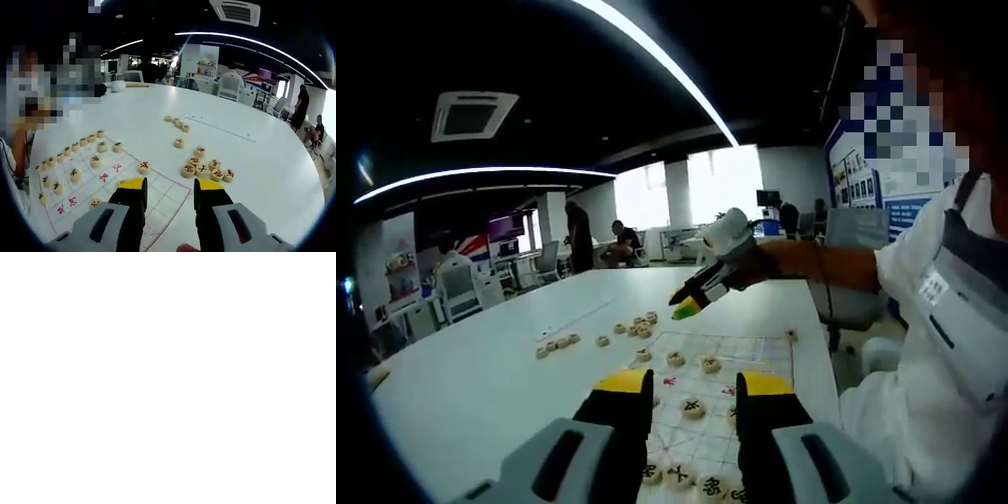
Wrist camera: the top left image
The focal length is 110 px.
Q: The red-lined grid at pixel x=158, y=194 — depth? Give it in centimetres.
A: ~15.7 cm
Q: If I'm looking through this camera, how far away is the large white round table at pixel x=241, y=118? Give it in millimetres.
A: ~480 mm
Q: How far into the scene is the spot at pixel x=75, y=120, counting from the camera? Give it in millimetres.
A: ~344 mm
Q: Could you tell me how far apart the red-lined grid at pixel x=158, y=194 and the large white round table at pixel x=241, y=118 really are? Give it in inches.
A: ~20.7 in
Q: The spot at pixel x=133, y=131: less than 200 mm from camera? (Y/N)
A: N
